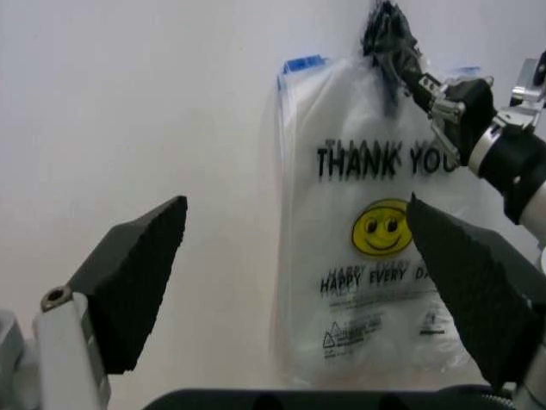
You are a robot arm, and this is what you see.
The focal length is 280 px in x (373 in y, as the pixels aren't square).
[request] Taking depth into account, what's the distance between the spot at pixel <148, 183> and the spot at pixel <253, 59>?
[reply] 202 millimeters or so.
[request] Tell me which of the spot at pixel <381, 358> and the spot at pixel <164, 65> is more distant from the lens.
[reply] I think the spot at pixel <381, 358>.
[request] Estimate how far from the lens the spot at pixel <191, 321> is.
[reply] 448 millimeters.
